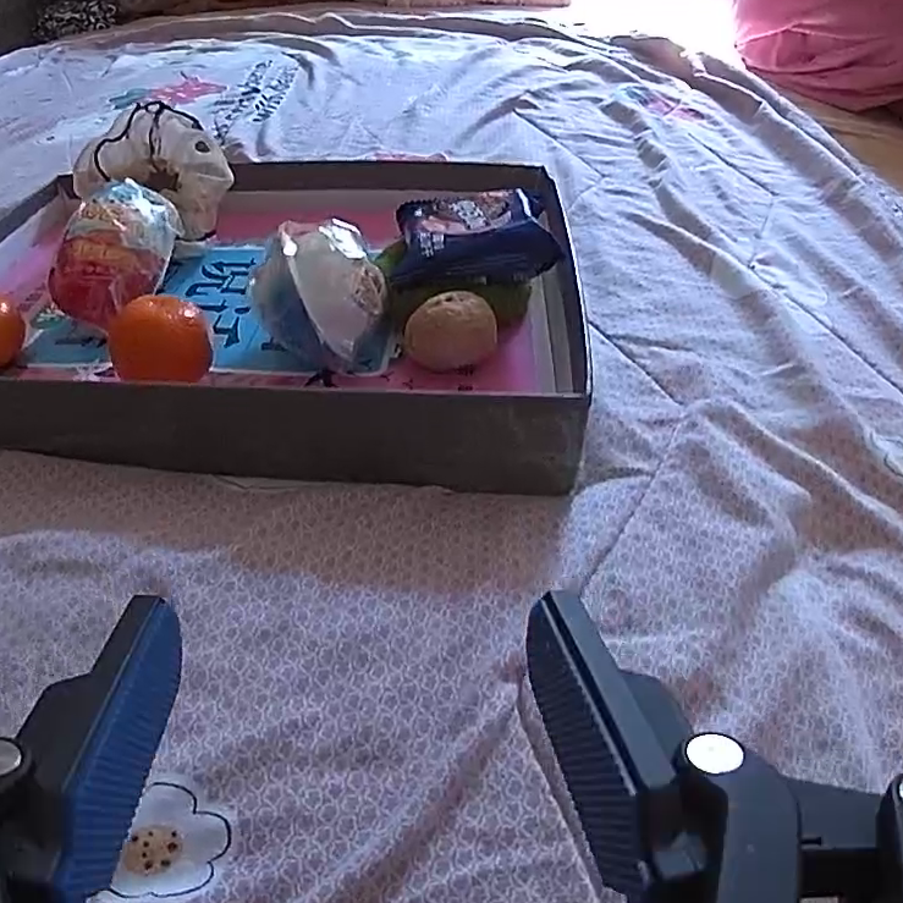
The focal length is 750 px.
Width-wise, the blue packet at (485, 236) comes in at 58 millimetres.
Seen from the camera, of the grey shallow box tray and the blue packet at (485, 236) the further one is the blue packet.
